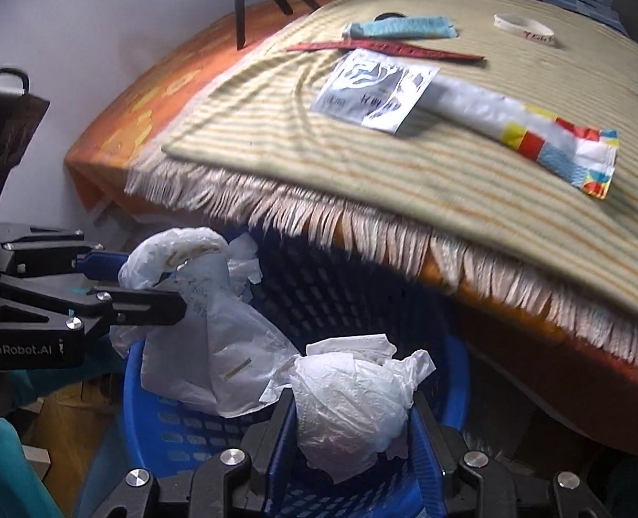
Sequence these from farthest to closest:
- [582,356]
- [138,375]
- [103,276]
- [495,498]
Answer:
1. [138,375]
2. [103,276]
3. [582,356]
4. [495,498]

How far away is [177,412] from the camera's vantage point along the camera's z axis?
0.249 metres

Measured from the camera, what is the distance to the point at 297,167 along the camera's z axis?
7.31 inches

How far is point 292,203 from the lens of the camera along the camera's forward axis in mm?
176

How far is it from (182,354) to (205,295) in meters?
0.035

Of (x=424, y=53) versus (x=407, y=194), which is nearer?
(x=407, y=194)

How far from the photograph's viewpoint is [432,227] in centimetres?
14.4

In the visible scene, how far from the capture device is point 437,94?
0.174m

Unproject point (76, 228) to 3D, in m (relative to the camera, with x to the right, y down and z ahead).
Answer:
(-0.610, -0.105, 0.645)

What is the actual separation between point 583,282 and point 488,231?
5.0cm

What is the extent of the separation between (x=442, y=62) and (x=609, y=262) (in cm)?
19.8

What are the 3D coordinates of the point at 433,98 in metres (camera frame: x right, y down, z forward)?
(0.067, -0.103, 0.175)

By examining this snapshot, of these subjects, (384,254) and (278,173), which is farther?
(278,173)

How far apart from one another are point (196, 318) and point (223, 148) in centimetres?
12.8

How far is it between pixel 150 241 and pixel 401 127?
0.156 m

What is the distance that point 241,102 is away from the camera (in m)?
0.258

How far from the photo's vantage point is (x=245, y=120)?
0.241m

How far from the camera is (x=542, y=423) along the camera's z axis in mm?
295

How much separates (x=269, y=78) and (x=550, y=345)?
28.7 centimetres

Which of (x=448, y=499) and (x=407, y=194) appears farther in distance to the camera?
(x=407, y=194)

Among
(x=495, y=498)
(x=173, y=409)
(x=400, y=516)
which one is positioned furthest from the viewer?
(x=173, y=409)

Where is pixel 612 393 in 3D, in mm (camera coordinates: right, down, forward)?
(141, 58, 96)

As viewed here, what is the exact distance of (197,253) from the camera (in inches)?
6.78
